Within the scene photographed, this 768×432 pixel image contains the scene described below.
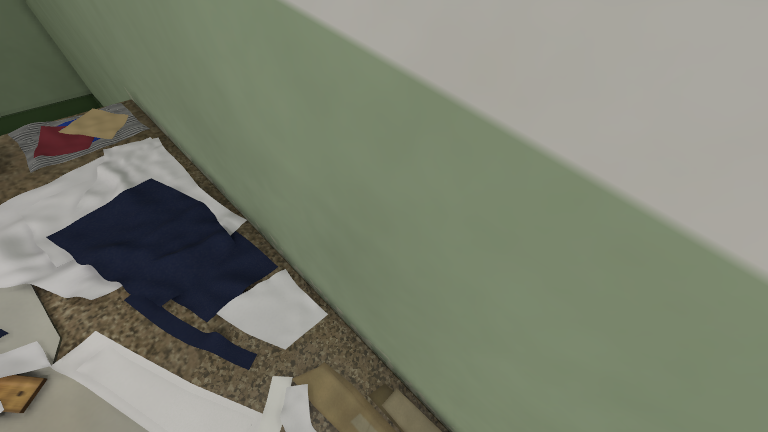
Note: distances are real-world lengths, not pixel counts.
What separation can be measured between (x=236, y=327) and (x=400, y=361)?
0.259 metres

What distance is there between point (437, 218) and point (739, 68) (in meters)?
0.118

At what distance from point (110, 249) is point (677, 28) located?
655 mm

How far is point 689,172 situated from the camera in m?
0.079

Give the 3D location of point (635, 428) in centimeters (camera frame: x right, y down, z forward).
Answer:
(13.5, 11.4, 14.9)

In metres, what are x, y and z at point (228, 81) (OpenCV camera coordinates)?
(-0.145, -0.125, 0.258)

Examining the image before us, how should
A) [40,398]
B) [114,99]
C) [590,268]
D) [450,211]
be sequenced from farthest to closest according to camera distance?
[114,99] > [40,398] > [450,211] > [590,268]

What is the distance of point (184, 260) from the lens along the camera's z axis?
1.539 ft

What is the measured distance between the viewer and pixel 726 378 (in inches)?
4.07

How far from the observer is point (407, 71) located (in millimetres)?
124

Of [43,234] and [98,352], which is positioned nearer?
[98,352]

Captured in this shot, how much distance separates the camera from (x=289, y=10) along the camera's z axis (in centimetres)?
15.3

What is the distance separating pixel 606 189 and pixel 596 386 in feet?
0.402

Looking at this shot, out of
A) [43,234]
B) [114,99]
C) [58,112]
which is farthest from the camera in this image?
[58,112]

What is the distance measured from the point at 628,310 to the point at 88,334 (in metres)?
0.612

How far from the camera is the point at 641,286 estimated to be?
106 millimetres

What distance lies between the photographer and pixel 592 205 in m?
0.102

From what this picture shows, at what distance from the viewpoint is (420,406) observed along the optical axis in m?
0.405

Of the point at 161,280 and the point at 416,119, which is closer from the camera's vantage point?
the point at 416,119

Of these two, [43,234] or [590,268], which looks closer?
[590,268]

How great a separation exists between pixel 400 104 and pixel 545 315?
0.438 ft

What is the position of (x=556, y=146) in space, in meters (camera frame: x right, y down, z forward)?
(0.062, -0.025, 0.099)

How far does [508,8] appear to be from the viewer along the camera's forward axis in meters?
0.087
